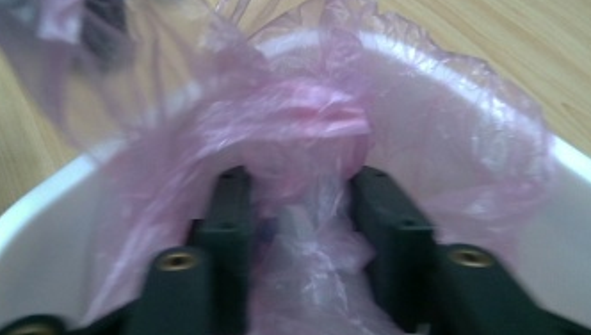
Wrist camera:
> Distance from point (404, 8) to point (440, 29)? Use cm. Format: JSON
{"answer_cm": 3.7}
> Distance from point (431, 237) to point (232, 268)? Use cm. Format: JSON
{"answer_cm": 3.7}
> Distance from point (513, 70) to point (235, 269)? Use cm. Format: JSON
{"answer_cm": 31.9}
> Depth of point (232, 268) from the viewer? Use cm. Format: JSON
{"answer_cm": 6.9}
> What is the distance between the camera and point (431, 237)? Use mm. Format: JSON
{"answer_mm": 73}
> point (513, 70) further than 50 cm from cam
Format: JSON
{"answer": false}
